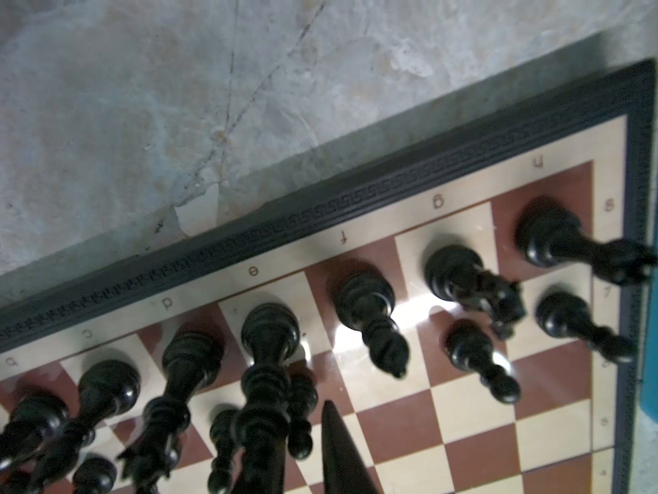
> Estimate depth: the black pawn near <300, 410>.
0.098 meters.
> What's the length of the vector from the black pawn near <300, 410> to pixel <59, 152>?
0.116 meters.
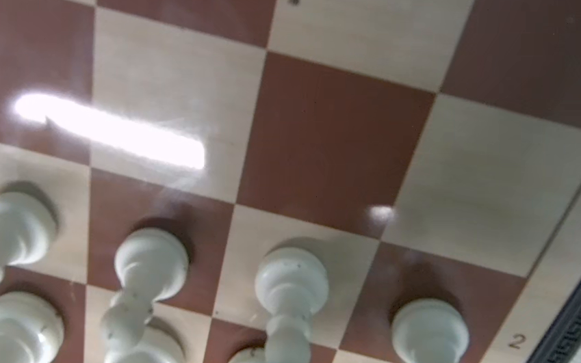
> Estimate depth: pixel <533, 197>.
0.093 meters.
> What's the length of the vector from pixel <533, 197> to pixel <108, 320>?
0.082 meters.
